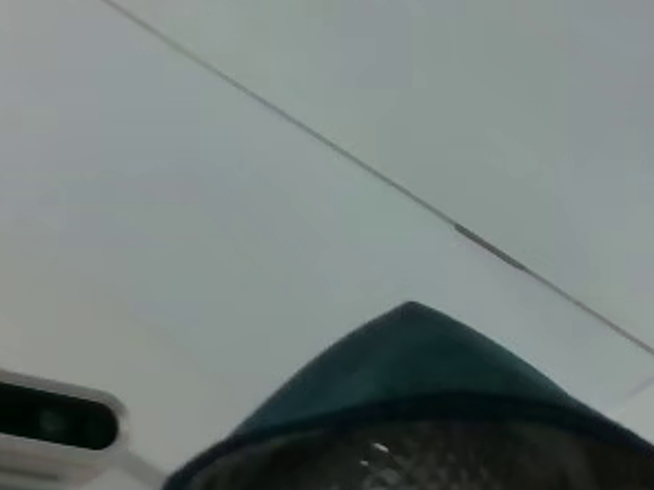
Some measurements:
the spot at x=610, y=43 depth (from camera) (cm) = 58.1
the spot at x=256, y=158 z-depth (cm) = 79.0
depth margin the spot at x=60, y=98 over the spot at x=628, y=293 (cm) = 12.4
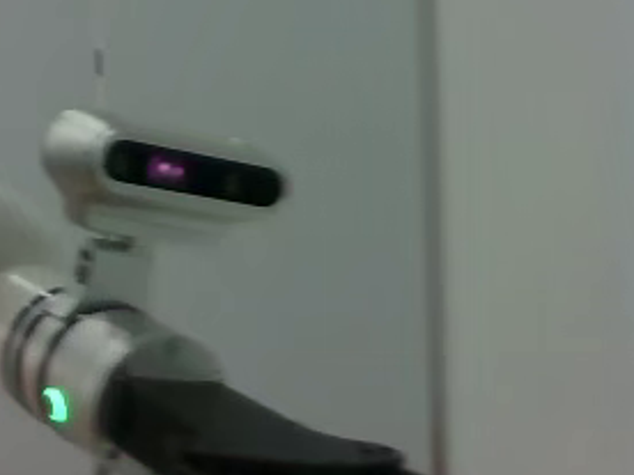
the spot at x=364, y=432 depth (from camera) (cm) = 163.7
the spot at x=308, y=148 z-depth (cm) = 161.8
